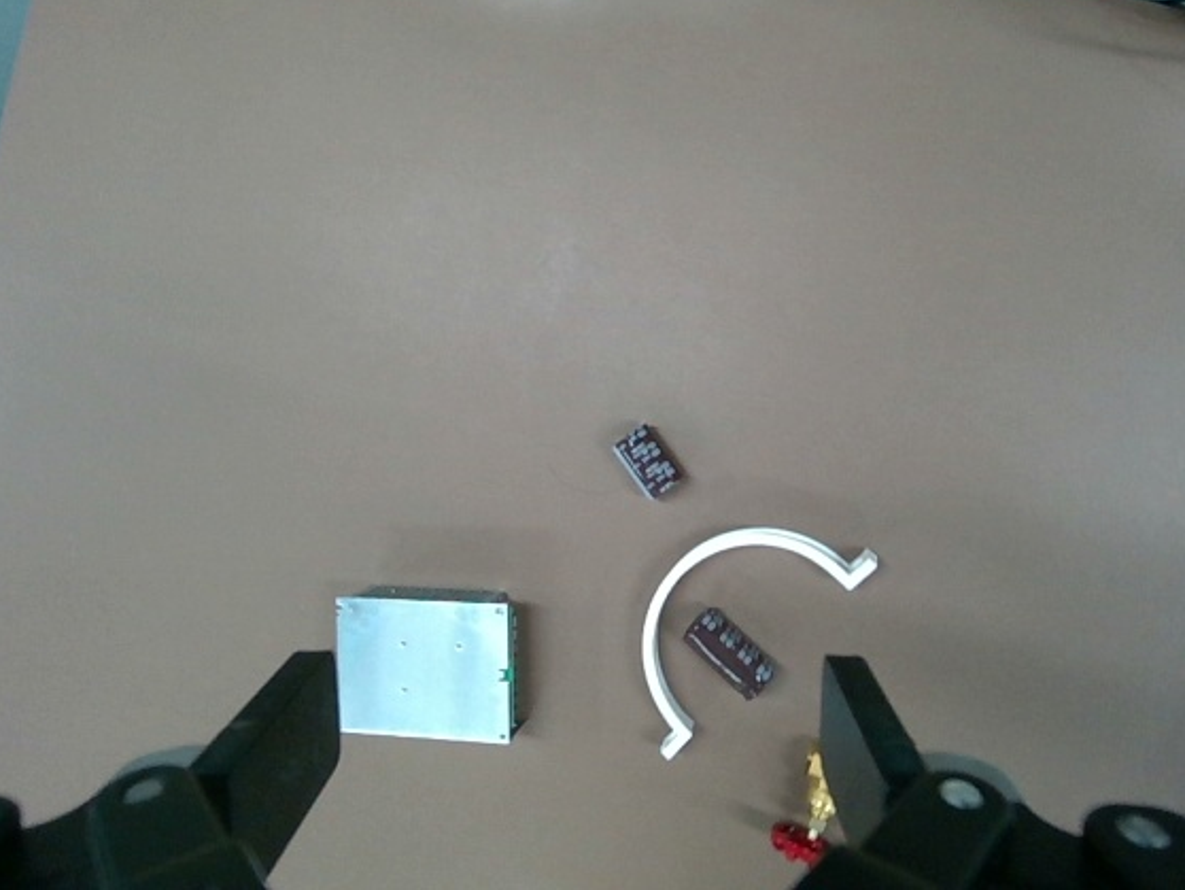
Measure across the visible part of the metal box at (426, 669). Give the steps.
Actual size: about 10.2 cm
Edges: (426, 589), (426, 736)
Apparent size = 736 - 589 = 147 px
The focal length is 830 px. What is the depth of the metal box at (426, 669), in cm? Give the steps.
Depth = focal length * actual size / apparent size = 830 * 10.2 / 147 = 57.6 cm
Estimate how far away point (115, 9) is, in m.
0.664
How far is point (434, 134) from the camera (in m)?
0.617
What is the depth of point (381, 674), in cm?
58.4
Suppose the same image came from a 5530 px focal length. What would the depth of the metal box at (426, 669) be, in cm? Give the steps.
Depth = focal length * actual size / apparent size = 5530 * 10.2 / 147 = 383.7 cm
